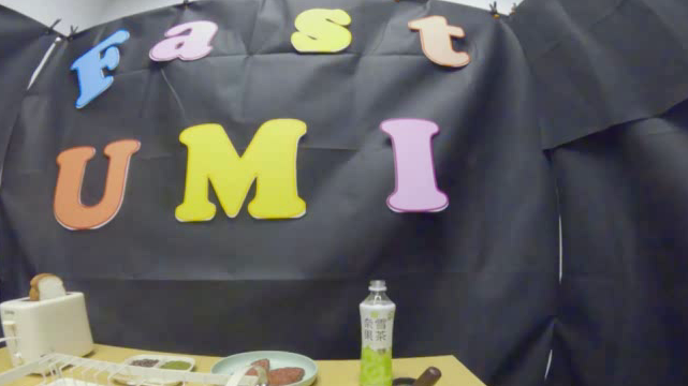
> Work out how far the surface at (169, 332) is from the camera's viewpoint.
around 757 millimeters
> whether the surface at (629, 309) is farther from the viewer than the surface at (574, 302)
True or false?
false
> What distance separates the green drink bottle at (377, 337) from the camera?
around 518 millimeters
> Checking: how far is the surface at (177, 340) from my camera right now?
around 753 millimeters
> Find the real distance, not the image one, between the surface at (574, 302) and the green drink bottle at (377, 337).
around 580 millimeters
> Estimate how far from the lens the surface at (215, 165) is.
around 888 millimeters
> For this image, determine the depth of the surface at (86, 356).
around 544 millimeters
